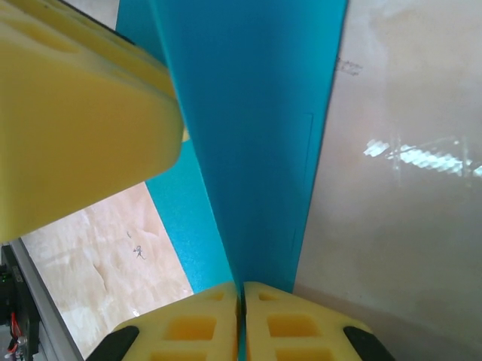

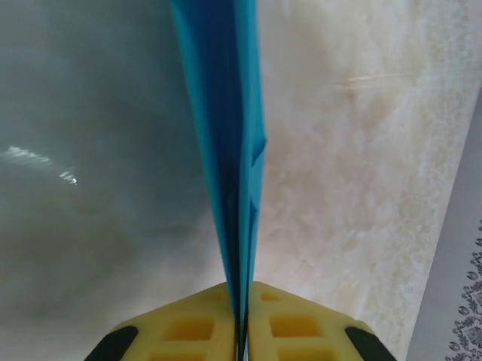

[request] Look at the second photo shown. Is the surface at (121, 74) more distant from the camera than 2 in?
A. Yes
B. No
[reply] A
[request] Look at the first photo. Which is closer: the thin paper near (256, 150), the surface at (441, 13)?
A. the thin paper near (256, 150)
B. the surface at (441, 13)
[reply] B
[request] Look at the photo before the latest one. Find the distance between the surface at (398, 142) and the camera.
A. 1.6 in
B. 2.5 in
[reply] B
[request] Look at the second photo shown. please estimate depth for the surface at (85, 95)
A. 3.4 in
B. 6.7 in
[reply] A
